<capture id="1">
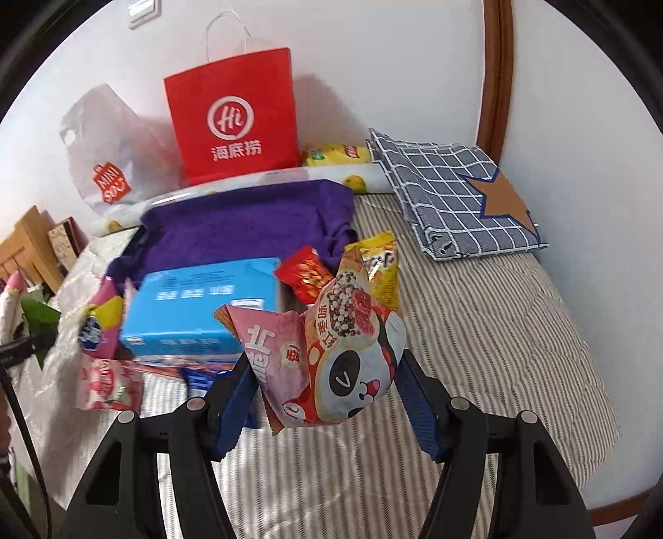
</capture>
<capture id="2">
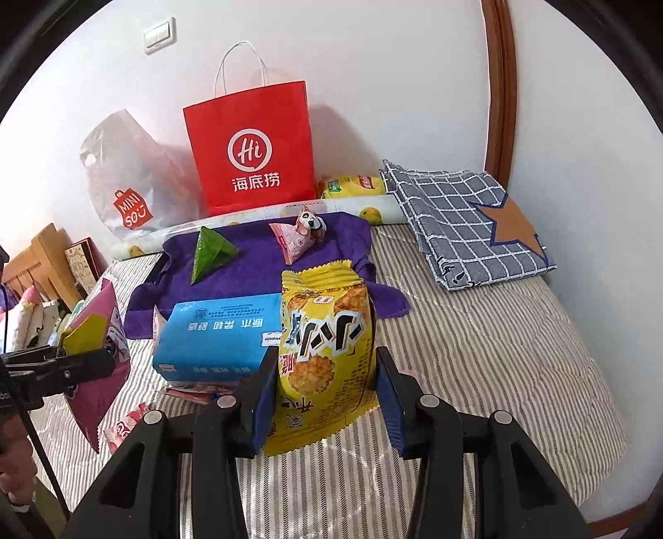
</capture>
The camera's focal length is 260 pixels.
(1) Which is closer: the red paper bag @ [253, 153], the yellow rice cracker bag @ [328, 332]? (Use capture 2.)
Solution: The yellow rice cracker bag
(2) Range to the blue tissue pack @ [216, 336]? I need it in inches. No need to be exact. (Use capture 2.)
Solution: About 8 inches
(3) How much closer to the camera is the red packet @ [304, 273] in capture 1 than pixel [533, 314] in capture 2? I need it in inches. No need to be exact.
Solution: 2 inches
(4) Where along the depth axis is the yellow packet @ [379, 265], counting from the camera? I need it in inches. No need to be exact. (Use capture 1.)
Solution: About 8 inches
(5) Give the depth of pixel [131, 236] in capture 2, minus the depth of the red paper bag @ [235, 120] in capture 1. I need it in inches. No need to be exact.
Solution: 3 inches
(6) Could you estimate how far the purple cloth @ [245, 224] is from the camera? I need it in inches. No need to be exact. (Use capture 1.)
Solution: About 14 inches
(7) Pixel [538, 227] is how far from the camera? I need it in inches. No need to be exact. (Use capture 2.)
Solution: About 17 inches
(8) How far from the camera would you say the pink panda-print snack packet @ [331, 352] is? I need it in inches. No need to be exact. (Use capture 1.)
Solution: About 3 inches
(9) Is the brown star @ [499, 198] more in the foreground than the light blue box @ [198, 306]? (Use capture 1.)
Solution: No
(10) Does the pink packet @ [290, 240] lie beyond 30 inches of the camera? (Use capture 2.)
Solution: No
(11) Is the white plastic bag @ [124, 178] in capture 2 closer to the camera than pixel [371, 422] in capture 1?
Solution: No
